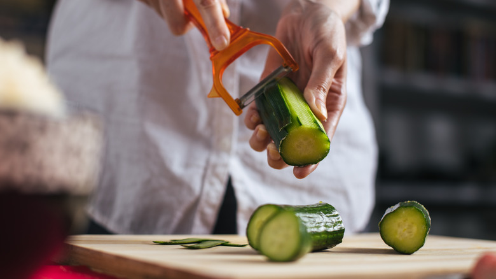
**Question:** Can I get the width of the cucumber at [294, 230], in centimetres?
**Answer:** ~3.7 cm

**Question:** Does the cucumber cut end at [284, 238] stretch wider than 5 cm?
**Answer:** no

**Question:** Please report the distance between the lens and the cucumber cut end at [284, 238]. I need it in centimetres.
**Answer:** ~50.2 cm

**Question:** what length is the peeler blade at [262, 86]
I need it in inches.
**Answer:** ~2.1 in

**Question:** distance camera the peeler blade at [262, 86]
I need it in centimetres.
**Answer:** ~65.3 cm

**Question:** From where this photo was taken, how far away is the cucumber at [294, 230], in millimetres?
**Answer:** ~504 mm

